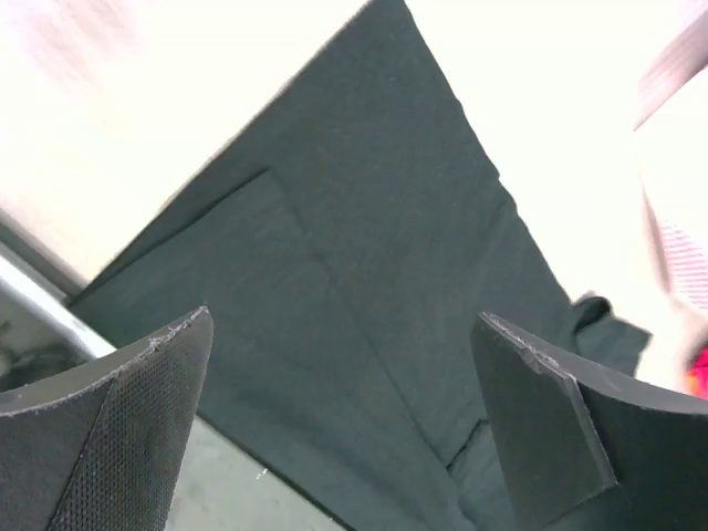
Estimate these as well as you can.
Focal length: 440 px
Question: How far is the black cloth near (365,254) away from the surface at (236,405)?
1. 32.9 centimetres 2. 23.3 centimetres 3. 11.7 centimetres 4. 16.5 centimetres
Answer: 4.

Question: Along the viewing direction, how far away is the black cloth near (365,254)?
1. 18.0 centimetres 2. 37.1 centimetres
Answer: 2.

Question: Out of the surface at (503,200) and the surface at (488,346), which one is the farther away?
1. the surface at (503,200) 2. the surface at (488,346)
Answer: 1.

Question: What's the z-distance of the surface at (63,160) from the camera?
1. 13.1 centimetres 2. 26.1 centimetres
Answer: 2.

Question: What's the depth of the surface at (559,243) in this frame?
1. 22.3 centimetres 2. 15.3 centimetres 3. 32.5 centimetres 4. 47.3 centimetres
Answer: 4.

